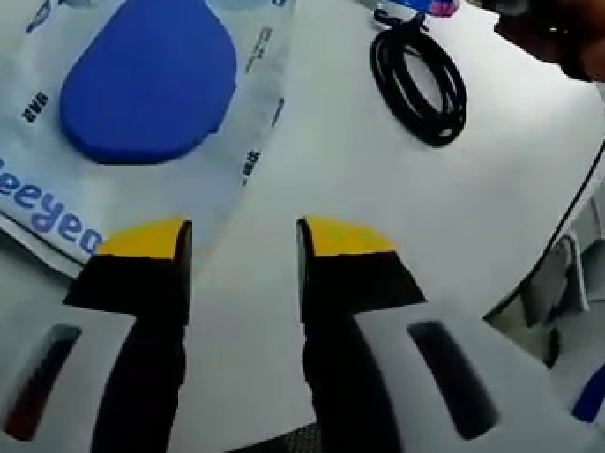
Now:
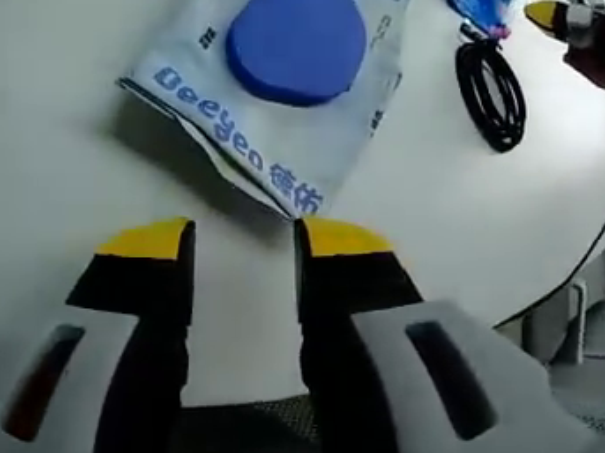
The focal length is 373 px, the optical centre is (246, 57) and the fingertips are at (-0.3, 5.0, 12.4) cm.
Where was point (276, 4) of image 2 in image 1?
[118, 47]
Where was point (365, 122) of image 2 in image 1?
[238, 168]
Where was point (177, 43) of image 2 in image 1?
out of view
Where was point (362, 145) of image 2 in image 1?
[235, 196]
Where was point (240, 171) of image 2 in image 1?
[72, 260]
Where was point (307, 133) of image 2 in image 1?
[165, 192]
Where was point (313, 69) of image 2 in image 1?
[166, 117]
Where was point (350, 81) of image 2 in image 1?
[217, 120]
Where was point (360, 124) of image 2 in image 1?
[231, 170]
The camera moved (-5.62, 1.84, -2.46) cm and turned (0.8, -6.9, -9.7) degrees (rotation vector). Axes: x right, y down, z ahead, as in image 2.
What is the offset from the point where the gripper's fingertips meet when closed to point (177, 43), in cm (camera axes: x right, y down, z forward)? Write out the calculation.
Match in image 1: out of view, so can't triangulate
Depth ~ 15.8 cm
Right of the camera = (x - centre x) * depth / focal length = (177 - 246) * 15.8 / 373 = -2.9 cm
Down from the camera = (y - centre y) * depth / focal length = (43 - 57) * 15.8 / 373 = -0.6 cm
From the fingertips = (right, down, depth) - fingertips = (-2.9, -0.6, 15.8) - (-0.3, 5.0, 12.4) = (-2.6, -5.6, 3.4) cm
Between the fingers? no
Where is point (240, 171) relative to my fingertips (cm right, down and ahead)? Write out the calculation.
Match in image 1: (72, 260)
Lens distortion: too large to triangulate
Depth ~ 13.7 cm
Right of the camera ~ -0.2 cm
Down from the camera ~ 4.4 cm
From the fingertips = (right, down, depth) - fingertips = (-0.2, 4.4, 13.7) - (-0.3, 5.0, 12.4) = (0.1, -0.6, 1.3) cm
Between the fingers? maybe
